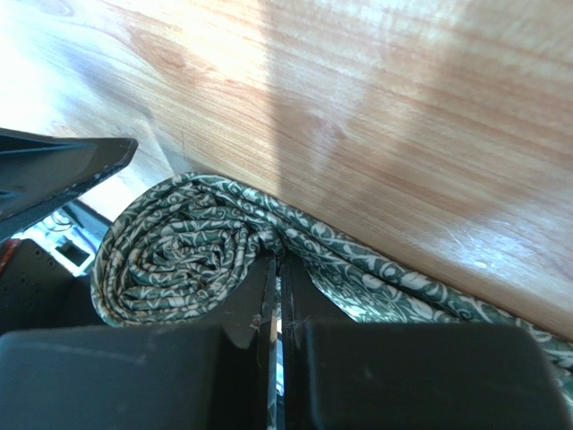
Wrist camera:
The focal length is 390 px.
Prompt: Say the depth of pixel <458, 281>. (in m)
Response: 0.100

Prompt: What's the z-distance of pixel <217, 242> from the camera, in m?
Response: 0.139

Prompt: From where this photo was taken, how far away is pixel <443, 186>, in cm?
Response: 7.6

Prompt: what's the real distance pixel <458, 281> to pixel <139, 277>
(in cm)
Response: 10.3

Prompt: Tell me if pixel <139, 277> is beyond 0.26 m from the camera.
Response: No.

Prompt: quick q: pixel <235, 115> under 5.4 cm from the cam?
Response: No.

